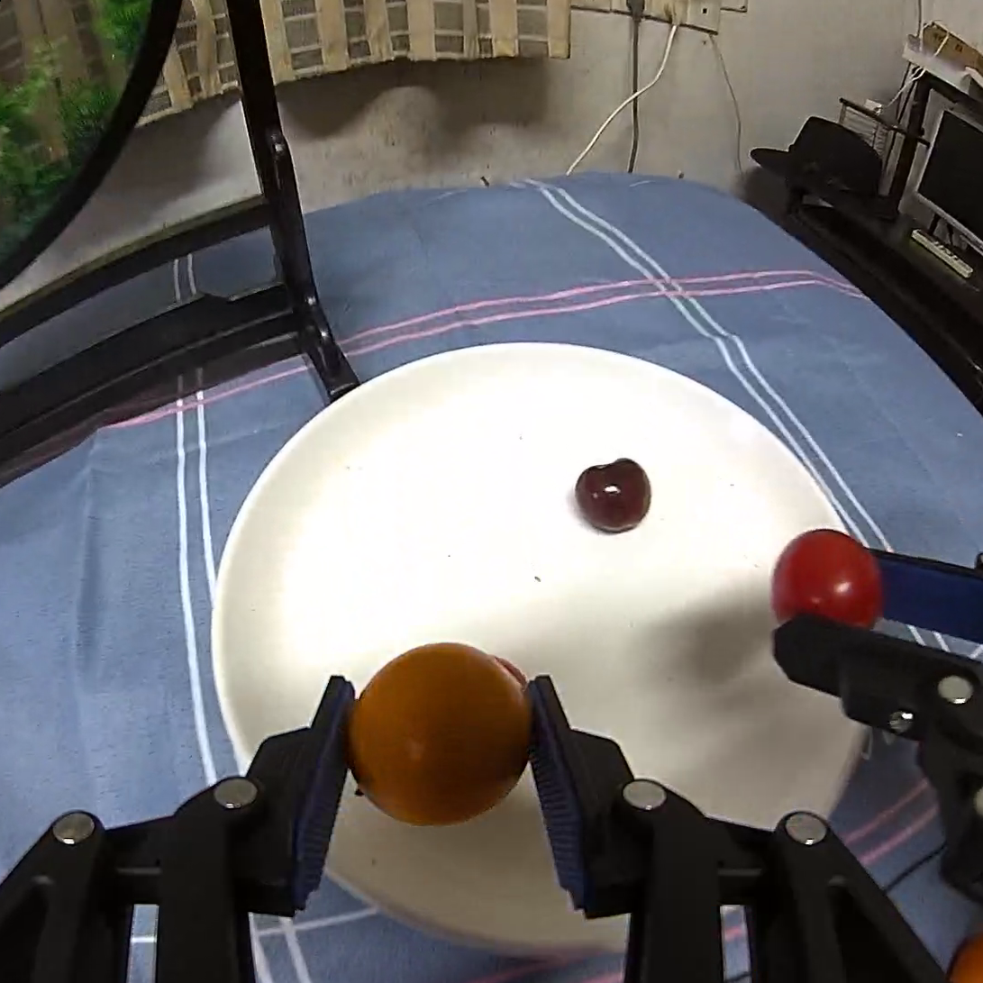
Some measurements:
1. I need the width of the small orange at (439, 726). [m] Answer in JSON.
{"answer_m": 0.035}
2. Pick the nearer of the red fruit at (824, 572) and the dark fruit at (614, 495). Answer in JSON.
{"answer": "red fruit"}
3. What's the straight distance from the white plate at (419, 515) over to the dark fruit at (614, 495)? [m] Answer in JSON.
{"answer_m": 0.083}
